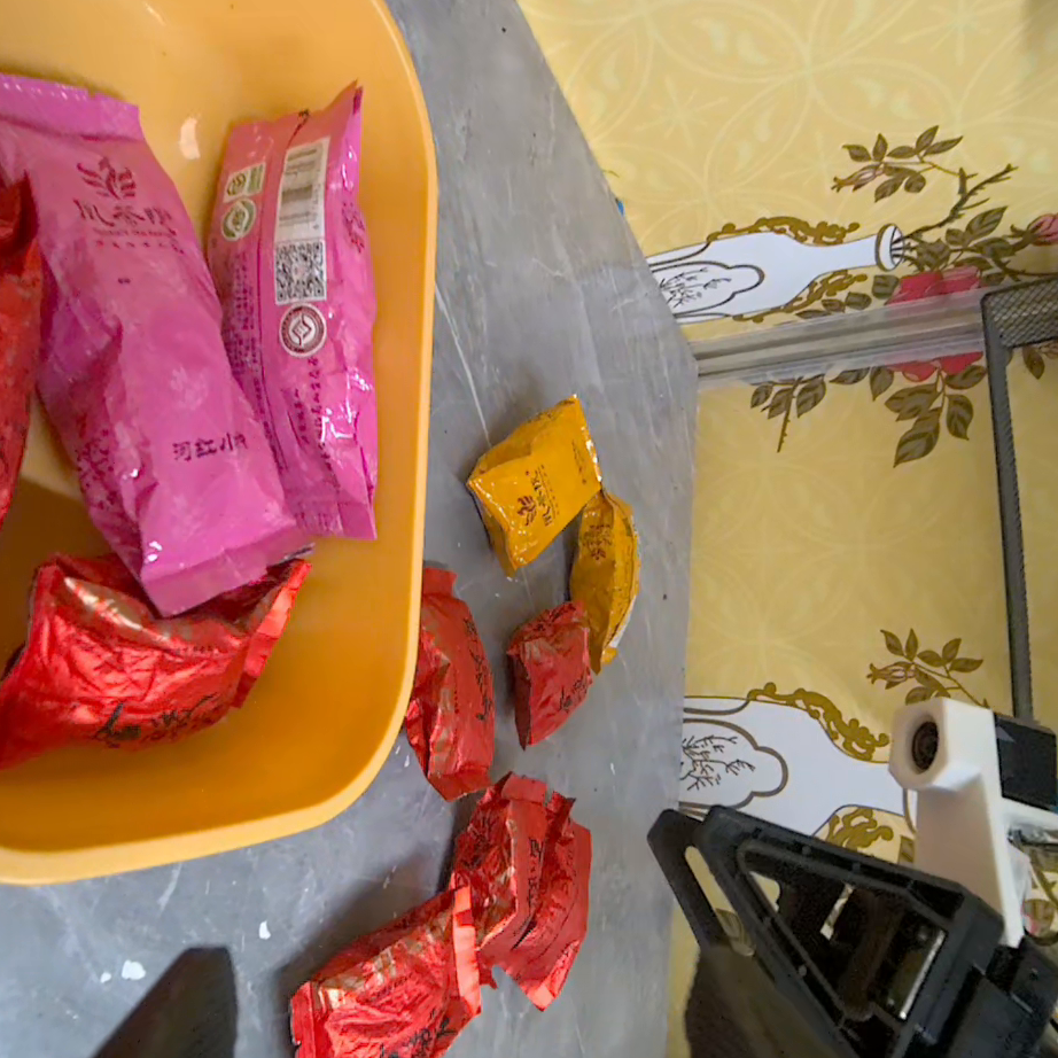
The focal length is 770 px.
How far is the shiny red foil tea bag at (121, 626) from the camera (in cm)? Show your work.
Physical span: about 4.9 cm
Edge pixels: (108, 556), (145, 745)
Span in the image = sqrt((145 - 108)^2 + (745 - 556)^2) = 193 px
Distance = focal length * physical span / span in the image = 770 * 4.9 / 193 = 19.5 cm
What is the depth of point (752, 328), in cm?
85.8
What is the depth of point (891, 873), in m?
0.249
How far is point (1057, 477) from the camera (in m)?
0.699
